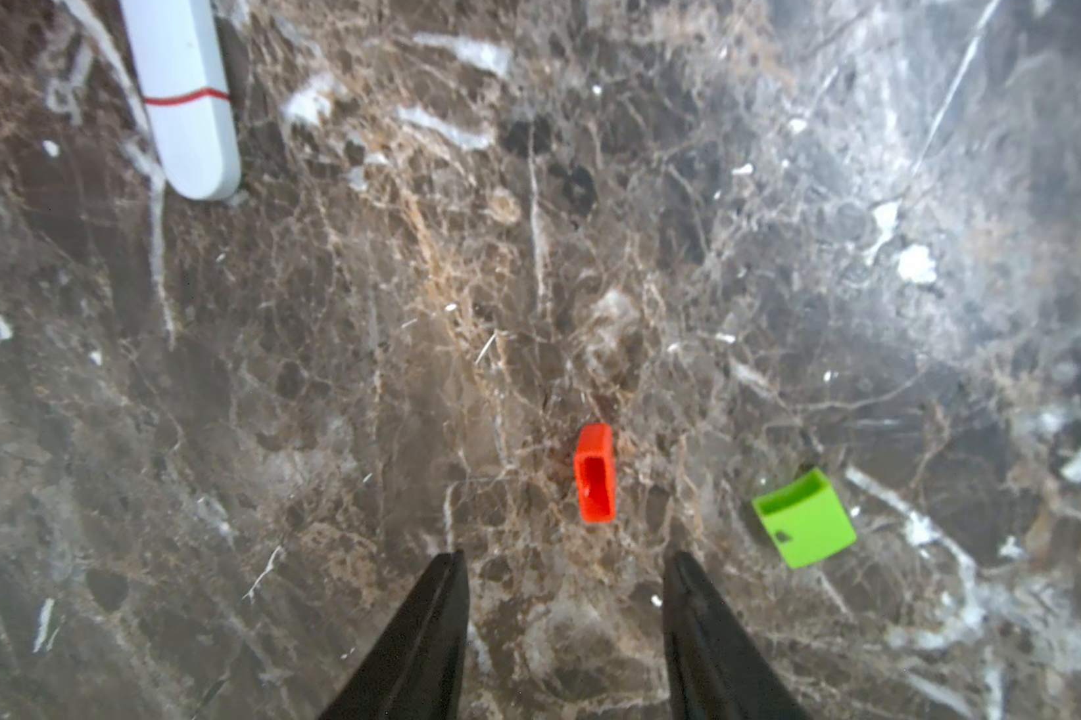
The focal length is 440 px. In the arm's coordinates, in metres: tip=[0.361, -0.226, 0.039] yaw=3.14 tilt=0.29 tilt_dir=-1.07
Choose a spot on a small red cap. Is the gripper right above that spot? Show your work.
Small red cap: pixel (596, 475)
Where the gripper would land: (574, 511)
Error right in the picture ≈ 0.005 m
Error up in the picture ≈ 0.010 m
Picture right, in the arm's axes = (cos(yaw), sin(yaw)) = (cos(3.14), sin(3.14)) = (-1.000, 0.002)
Picture up, in the arm's axes = (-sin(yaw), cos(yaw)) = (-0.002, -1.000)
Move = error right × picture right + error up × picture up = 0.005 × (-1.000, 0.002) + 0.010 × (-0.002, -1.000) = (-0.005, -0.010) m
New position = tip + move = (0.361, -0.226) + (-0.005, -0.010) = (0.356, -0.236) m
Distance to move = √((-0.005)² + (-0.010)²) = 0.011 m
Lined up (within 0.02 m)? 0.011 < 0.02, so yes
